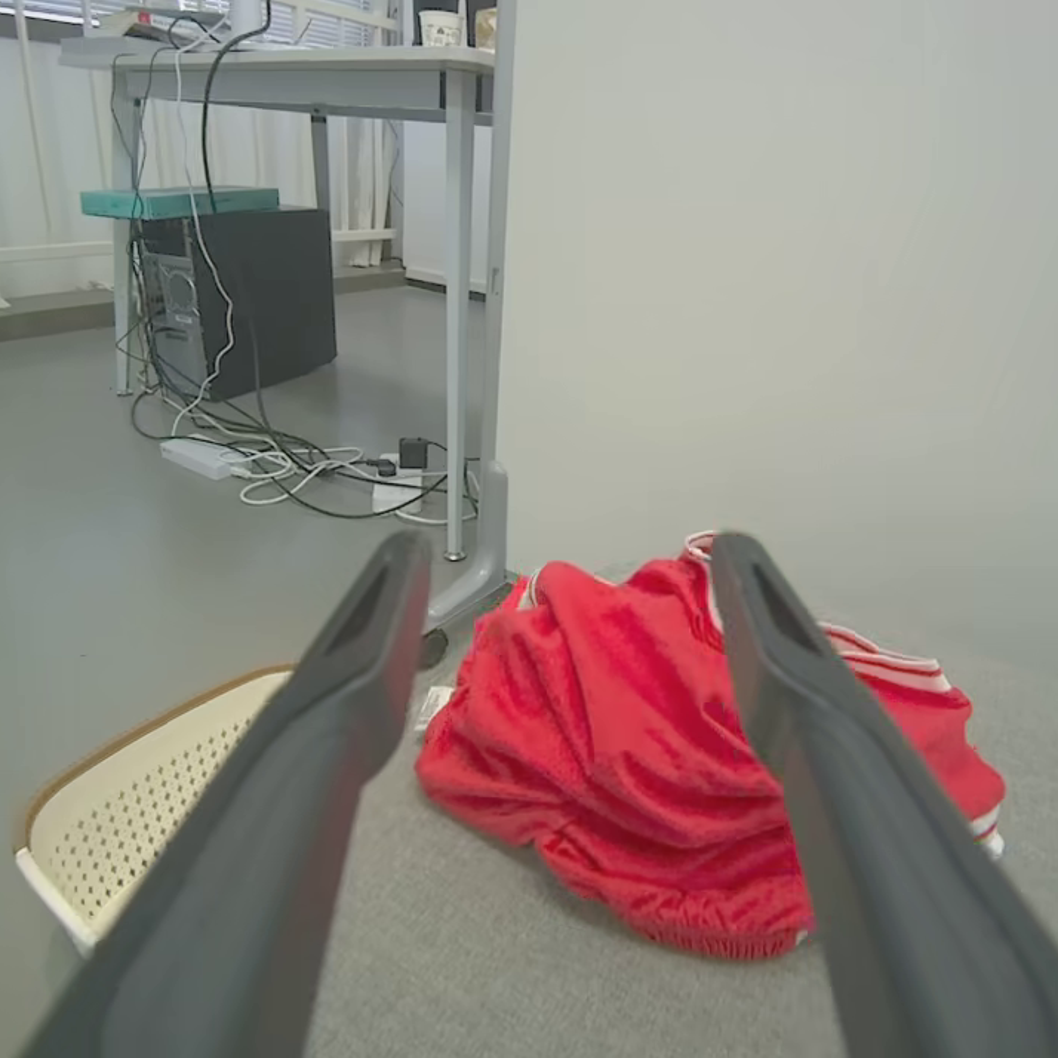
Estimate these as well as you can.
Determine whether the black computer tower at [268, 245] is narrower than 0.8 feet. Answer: No
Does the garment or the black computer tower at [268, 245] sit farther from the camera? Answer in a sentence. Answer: That's the black computer tower.
